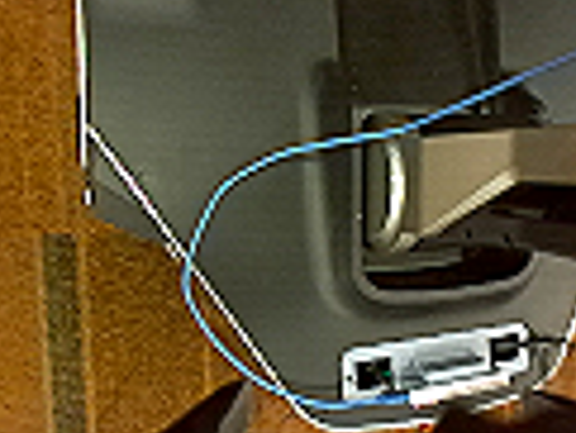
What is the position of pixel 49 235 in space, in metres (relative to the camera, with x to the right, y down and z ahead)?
(-0.345, 0.028, 0.649)

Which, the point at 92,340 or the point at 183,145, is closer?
the point at 183,145

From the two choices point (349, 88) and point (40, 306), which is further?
point (40, 306)

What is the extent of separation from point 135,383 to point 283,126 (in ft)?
1.694

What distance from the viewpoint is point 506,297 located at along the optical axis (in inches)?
18.24

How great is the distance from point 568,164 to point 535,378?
0.352 meters

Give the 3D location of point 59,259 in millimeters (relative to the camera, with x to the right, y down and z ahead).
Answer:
(-334, 63, 655)

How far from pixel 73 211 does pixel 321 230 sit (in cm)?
42.8

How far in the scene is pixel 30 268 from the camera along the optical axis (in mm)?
649

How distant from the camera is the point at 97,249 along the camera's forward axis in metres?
0.665

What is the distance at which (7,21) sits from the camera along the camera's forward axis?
0.608 meters

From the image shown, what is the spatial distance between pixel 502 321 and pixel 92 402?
607mm

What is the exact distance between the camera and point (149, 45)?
1.238 feet

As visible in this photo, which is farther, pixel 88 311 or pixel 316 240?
pixel 88 311

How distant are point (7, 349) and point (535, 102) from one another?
76.9 cm

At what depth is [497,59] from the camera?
1.531ft

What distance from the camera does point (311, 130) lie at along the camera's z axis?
0.396 m

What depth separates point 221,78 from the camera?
388 mm

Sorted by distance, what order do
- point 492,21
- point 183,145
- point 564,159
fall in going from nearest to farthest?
1. point 564,159
2. point 183,145
3. point 492,21

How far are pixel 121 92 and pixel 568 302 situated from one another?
0.525 m

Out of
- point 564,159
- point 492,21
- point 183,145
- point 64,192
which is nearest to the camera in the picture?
point 564,159

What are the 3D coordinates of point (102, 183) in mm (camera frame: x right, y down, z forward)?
(-159, -29, 382)

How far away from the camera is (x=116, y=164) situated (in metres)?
0.368
